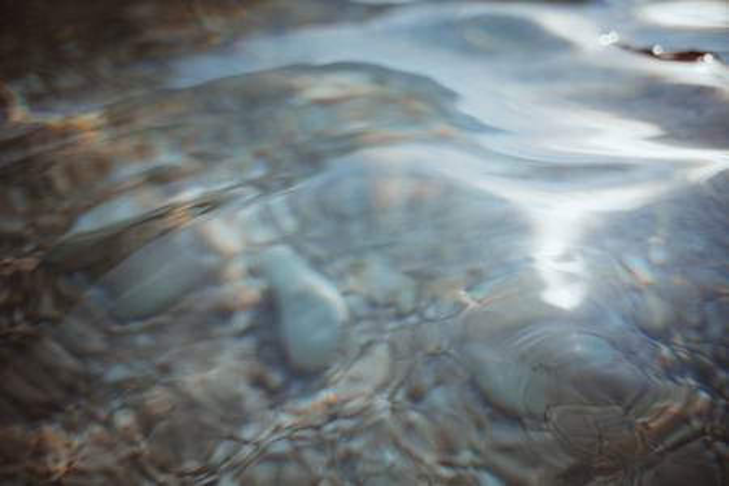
Check whether the submerged rock at column 305, row 310 measures more than 7.3 cm from side to side.
Answer:
no
Estimate how far from the lens the submerged rock at column 305, row 310 is.
Answer:
40.9 cm from the camera.
